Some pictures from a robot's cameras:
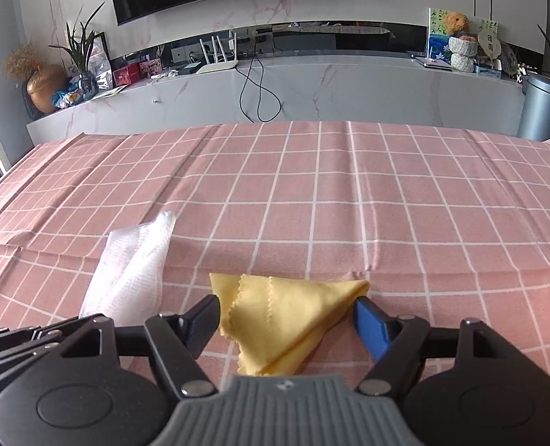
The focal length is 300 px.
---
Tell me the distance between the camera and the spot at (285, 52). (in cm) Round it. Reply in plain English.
139 centimeters or so.
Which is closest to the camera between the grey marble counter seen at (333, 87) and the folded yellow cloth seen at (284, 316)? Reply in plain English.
The folded yellow cloth sits closer.
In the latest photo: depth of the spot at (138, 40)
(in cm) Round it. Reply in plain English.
It's 144 centimeters away.
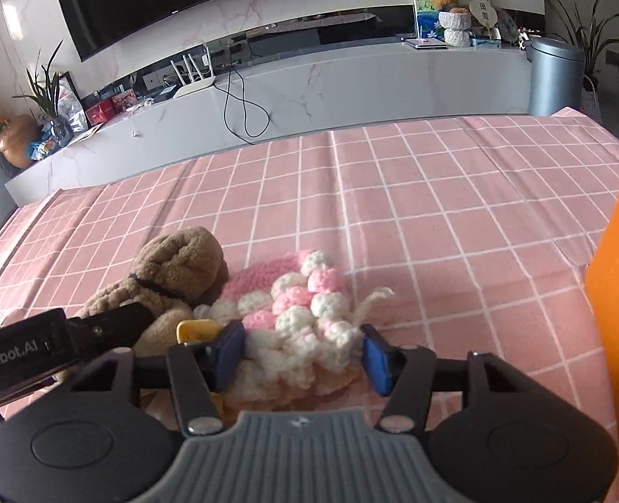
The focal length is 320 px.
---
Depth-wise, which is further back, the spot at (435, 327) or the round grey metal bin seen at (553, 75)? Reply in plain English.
The more distant is the round grey metal bin seen at (553, 75).
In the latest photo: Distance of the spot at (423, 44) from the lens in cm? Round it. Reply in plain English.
Its depth is about 112 centimeters.
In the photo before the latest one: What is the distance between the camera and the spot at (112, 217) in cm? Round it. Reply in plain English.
Roughly 27 centimeters.
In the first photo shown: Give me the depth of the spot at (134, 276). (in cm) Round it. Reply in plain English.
Maybe 16 centimeters.
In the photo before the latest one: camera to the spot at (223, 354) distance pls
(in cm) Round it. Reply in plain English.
15 centimeters, roughly.
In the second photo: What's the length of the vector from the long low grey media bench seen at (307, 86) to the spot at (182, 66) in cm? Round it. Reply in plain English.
Estimated: 66 centimeters.
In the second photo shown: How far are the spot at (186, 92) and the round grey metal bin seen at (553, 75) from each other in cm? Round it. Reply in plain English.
Roughly 153 centimeters in a straight line.
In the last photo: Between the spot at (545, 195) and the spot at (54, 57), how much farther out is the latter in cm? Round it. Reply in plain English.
My estimate is 97 centimeters.
